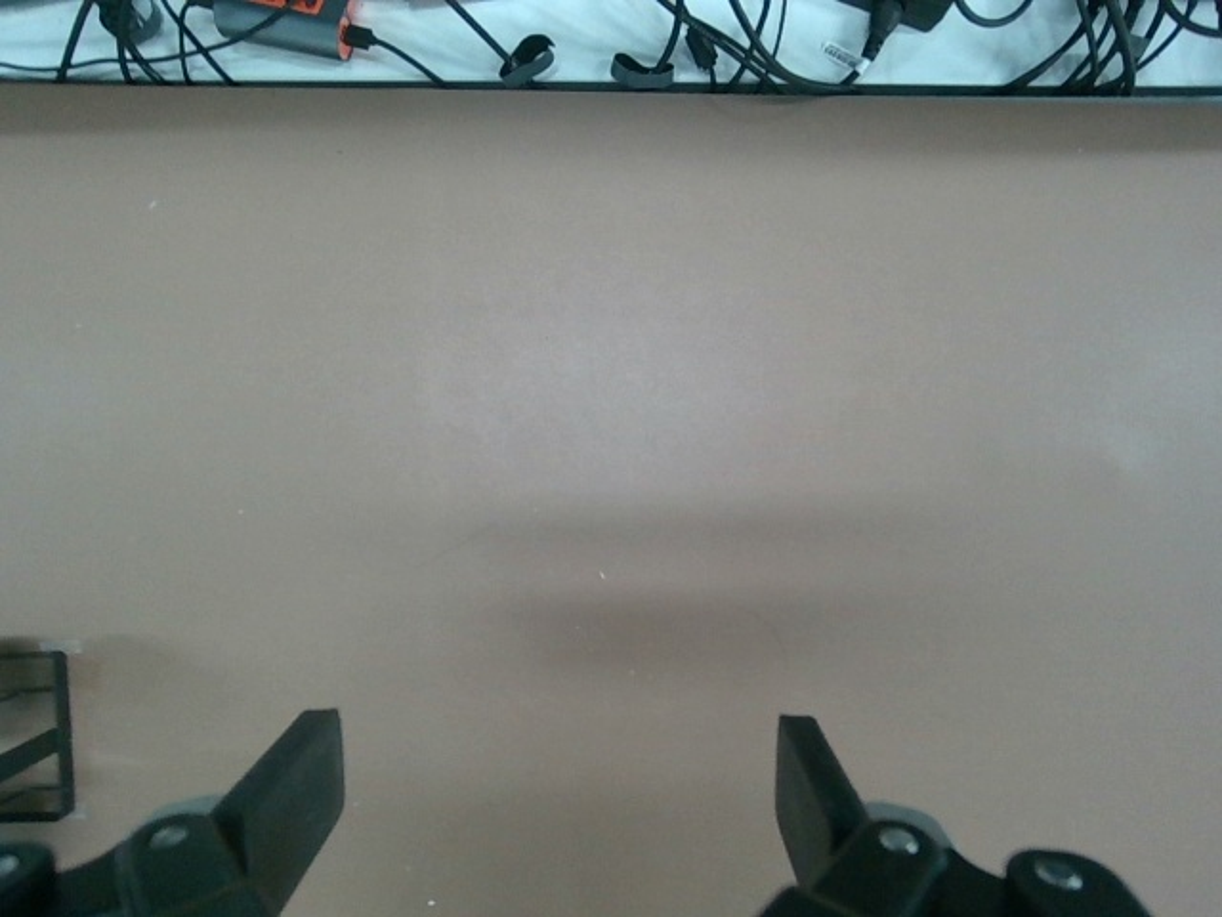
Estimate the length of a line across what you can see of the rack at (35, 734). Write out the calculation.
True size ≈ 14.1 cm
Edges: (38, 642), (38, 822)
Size in the image = 822 - 642 = 180 px
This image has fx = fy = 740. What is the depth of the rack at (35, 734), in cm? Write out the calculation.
Distance = focal length × true size / size in the image = 740 × 14.1 / 180 = 58.0 cm
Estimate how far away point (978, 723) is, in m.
0.58
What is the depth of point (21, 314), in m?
0.57
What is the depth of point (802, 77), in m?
0.54
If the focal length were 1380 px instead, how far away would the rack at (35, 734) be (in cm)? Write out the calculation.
Distance = focal length × true size / size in the image = 1380 × 14.1 / 180 = 108.1 cm
